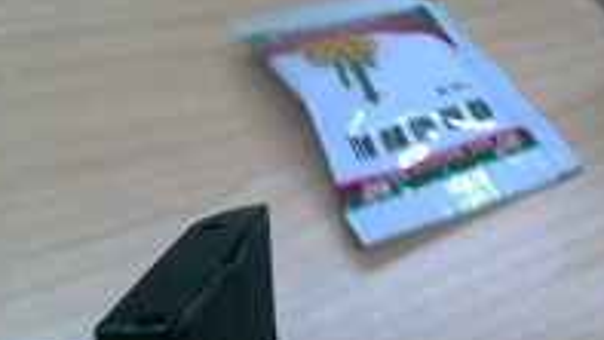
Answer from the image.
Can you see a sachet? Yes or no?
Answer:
yes
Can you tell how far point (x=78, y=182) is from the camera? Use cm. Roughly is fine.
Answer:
18
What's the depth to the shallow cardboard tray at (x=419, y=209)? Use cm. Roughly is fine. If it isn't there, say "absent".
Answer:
absent
